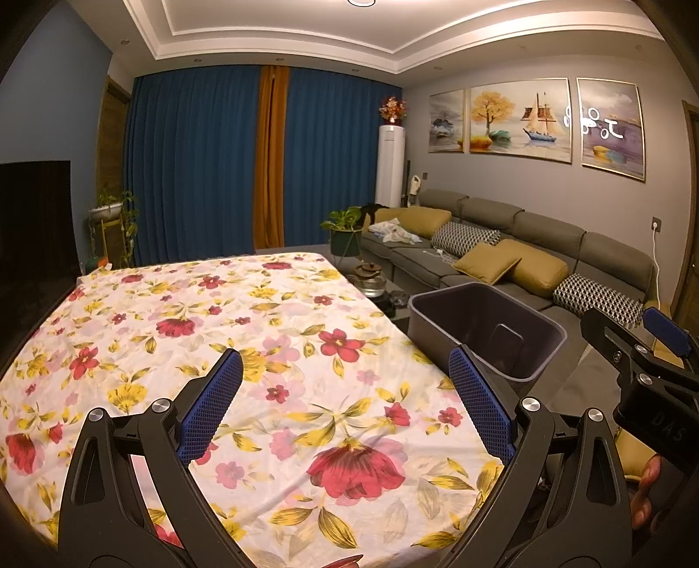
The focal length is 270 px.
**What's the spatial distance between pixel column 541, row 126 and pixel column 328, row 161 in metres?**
About 2.50 m.

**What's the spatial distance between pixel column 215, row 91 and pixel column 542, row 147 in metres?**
About 3.46 m.

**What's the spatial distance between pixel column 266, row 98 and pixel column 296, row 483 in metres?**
About 3.47 m.

